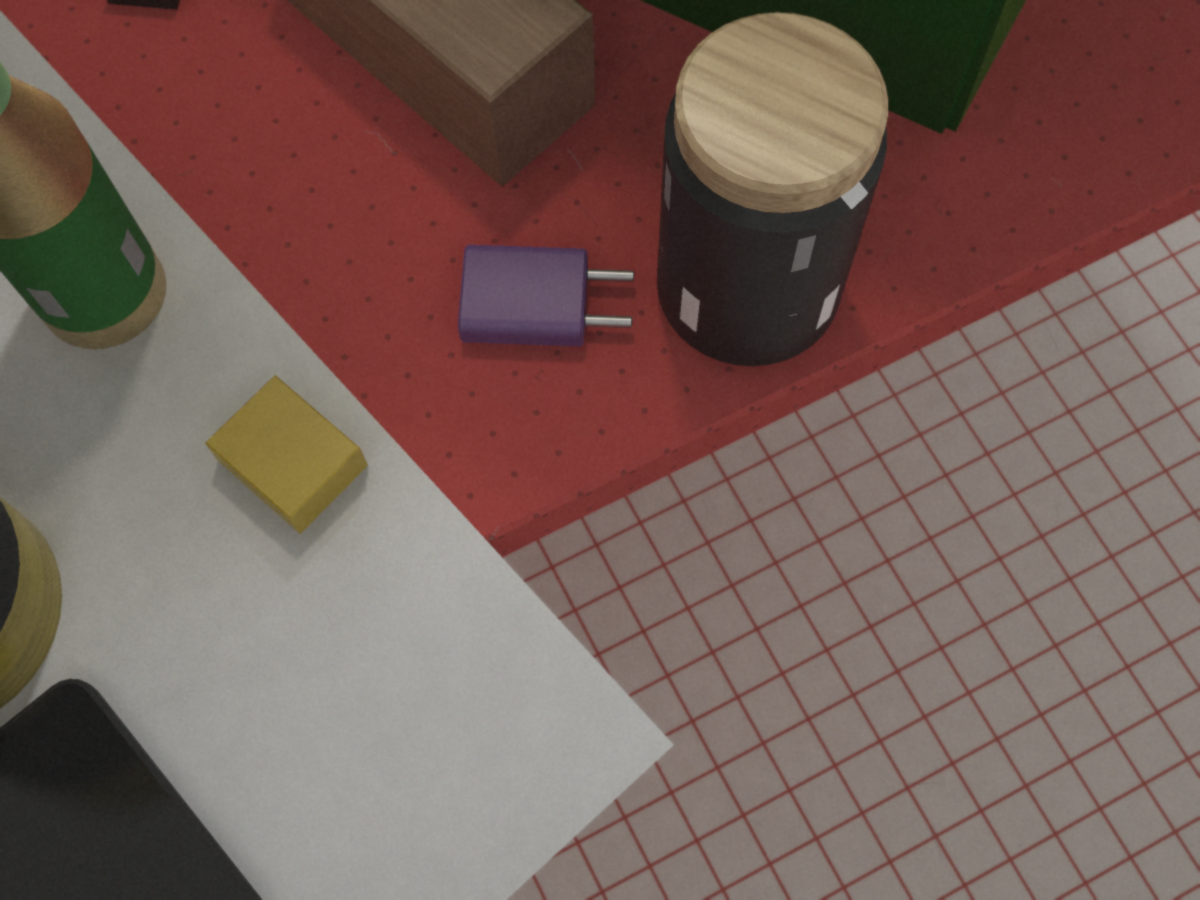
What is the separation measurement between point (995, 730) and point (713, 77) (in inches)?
34.07

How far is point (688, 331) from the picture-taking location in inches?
21.25

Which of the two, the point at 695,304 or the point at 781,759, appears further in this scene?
the point at 781,759

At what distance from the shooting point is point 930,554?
124.4 centimetres

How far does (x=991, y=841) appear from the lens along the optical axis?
45.75 inches

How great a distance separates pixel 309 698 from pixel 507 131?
217 millimetres

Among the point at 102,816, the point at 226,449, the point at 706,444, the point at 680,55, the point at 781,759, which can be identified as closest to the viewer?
the point at 102,816

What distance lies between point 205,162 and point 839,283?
255 millimetres

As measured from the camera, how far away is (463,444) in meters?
0.543

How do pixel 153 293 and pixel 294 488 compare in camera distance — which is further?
pixel 153 293

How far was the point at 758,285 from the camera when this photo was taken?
1.591 ft

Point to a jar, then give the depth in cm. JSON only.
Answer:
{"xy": [767, 185], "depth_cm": 43.5}

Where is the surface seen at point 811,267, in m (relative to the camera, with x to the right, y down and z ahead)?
(0.068, -0.059, 0.478)

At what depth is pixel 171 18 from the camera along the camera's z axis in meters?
0.610

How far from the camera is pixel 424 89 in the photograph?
56.5 centimetres

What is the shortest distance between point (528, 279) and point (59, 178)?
0.167 metres

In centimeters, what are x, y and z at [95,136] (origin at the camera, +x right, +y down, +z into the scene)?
(-20.0, -12.4, 59.0)

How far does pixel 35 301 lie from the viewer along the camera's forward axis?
523mm
